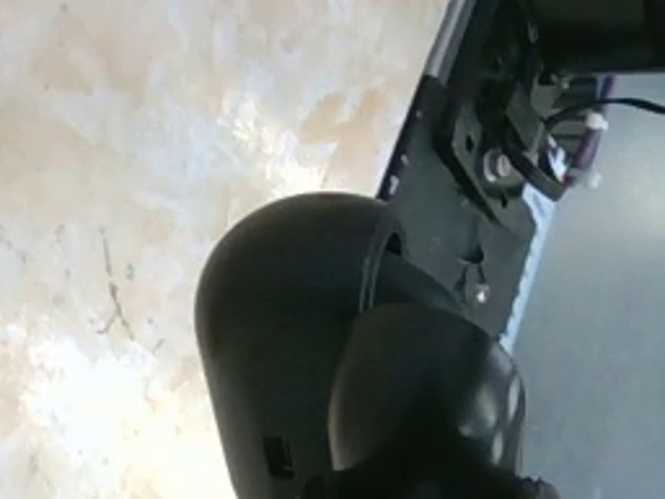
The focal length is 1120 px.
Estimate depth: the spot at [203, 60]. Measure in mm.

about 333 millimetres

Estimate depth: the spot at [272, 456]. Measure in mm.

about 143 millimetres

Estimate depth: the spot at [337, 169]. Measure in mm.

about 393 millimetres

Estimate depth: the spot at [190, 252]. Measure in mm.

about 331 millimetres

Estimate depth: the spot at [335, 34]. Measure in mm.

about 389 millimetres

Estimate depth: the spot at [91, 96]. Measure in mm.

about 297 millimetres

